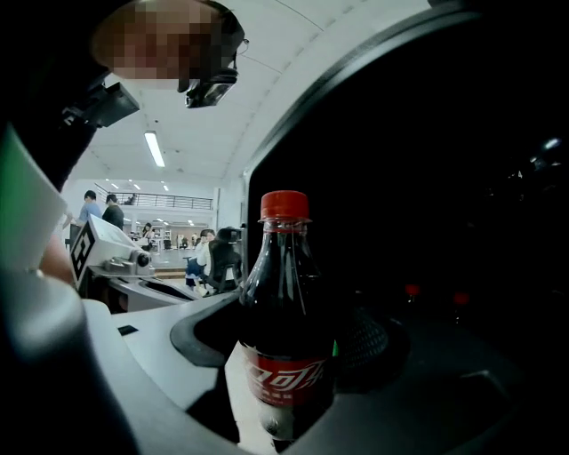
- lens-to-pixel (244, 163) distance: 2.63 metres.
- pixel (200, 147) camera distance: 2.28 metres.
- true distance pixel (204, 238) to pixel (244, 163): 1.73 metres.
- deeper of pixel (224, 264) and pixel (168, 159): Pixel (168, 159).
